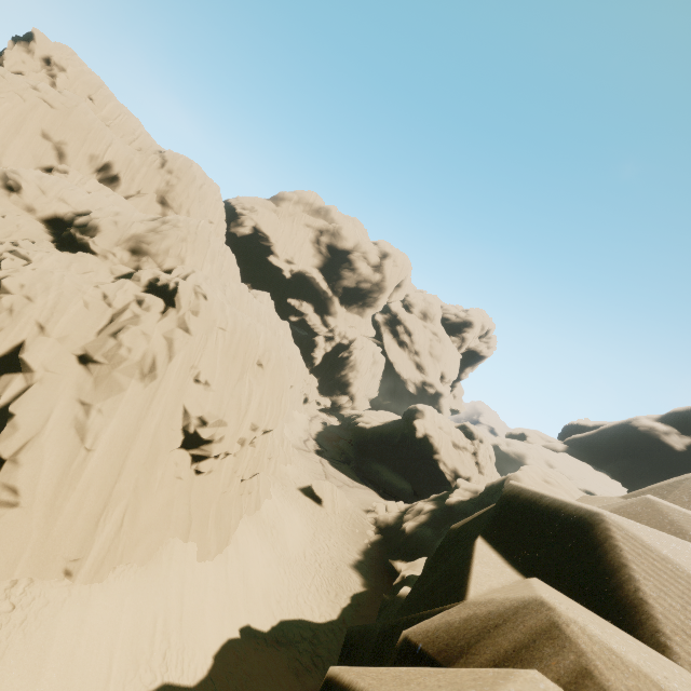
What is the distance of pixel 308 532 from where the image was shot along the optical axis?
2472 cm

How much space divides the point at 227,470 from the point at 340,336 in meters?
49.8

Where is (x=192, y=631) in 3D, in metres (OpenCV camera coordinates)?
(-5.13, 9.60, 11.61)

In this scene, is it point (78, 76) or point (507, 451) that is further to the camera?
point (507, 451)

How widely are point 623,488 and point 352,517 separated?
74494mm

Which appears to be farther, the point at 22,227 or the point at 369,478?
the point at 369,478

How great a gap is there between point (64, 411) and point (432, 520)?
82.6 feet

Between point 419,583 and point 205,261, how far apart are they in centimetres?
2516

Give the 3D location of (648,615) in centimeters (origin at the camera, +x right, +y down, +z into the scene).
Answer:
(109, 97, 125)

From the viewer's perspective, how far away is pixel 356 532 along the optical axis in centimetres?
2766

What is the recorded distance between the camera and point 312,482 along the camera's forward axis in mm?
32781

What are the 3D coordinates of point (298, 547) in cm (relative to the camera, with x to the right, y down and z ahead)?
(-300, 1293, 2206)

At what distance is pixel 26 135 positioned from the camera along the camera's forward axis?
94.5 feet

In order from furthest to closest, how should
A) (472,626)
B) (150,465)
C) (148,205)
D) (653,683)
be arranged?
(148,205)
(150,465)
(472,626)
(653,683)

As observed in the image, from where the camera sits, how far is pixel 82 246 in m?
20.7

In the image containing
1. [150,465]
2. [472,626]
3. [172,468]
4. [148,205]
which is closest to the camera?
[472,626]

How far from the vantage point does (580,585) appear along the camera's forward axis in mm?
1463

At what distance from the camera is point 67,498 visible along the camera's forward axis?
10.4 m

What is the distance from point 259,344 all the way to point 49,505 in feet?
37.0

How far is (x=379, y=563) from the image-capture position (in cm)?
2417

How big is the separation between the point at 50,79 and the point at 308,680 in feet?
188

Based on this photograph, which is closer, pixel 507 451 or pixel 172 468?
pixel 172 468

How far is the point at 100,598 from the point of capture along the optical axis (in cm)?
992
